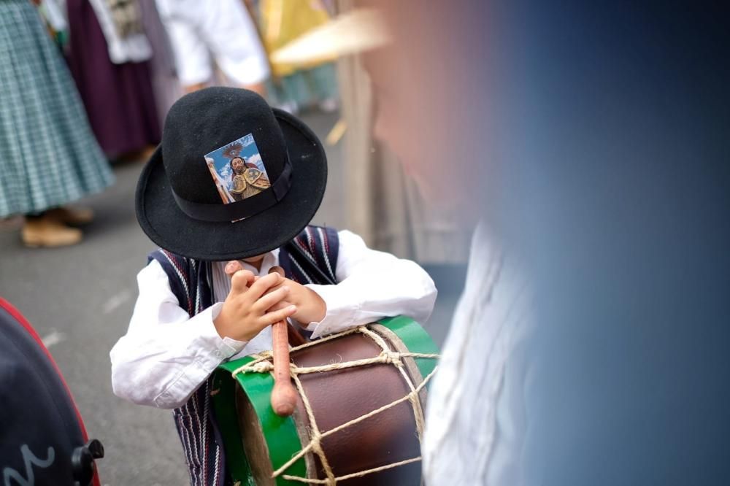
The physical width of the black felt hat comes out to 0.30 metres.
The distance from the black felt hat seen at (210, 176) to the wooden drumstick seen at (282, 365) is 0.32 metres.
